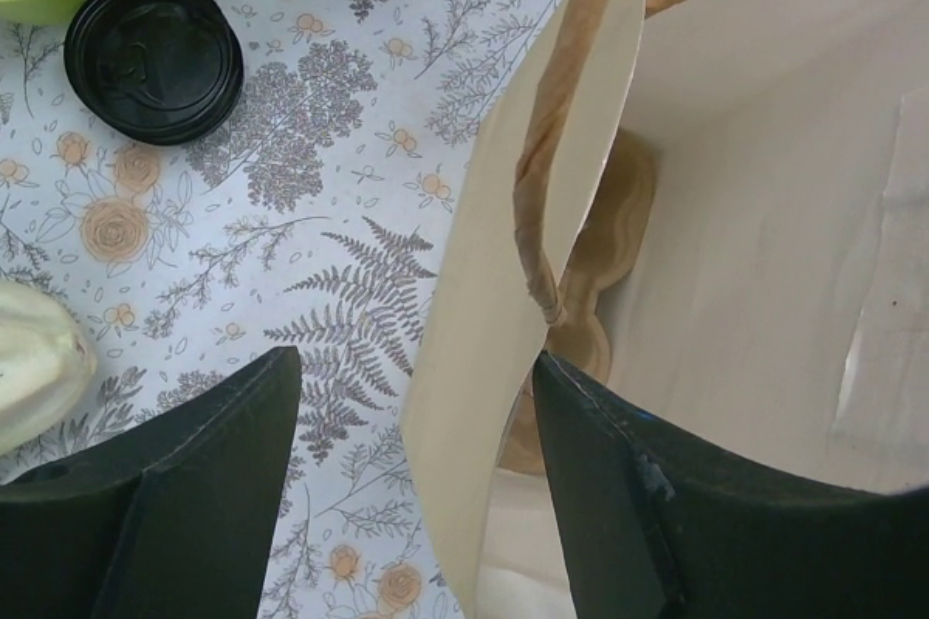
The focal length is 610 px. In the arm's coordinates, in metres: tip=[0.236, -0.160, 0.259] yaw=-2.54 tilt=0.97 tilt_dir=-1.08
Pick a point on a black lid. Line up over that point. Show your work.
Black lid: pixel (152, 48)
Where the gripper would land: (357, 350)
Error right in the image ≈ -0.124 m
Error up in the image ≈ 0.173 m
Image right, in the arm's axes = (cos(yaw), sin(yaw)) = (cos(-2.54), sin(-2.54)) = (-0.824, -0.566)
Image up, in the arm's axes = (-sin(yaw), cos(yaw)) = (0.566, -0.824)
Move = error right × image right + error up × image up = -0.124 × (-0.824, -0.566) + 0.173 × (0.566, -0.824) = (0.200, -0.072) m
Goal = tip + move = (0.236, -0.160) + (0.200, -0.072) = (0.436, -0.232) m
Length of the move = √(0.200² + (-0.072)²) = 0.213 m
Already lined up (within 0.02 m)? 0.213 ≥ 0.02, so no
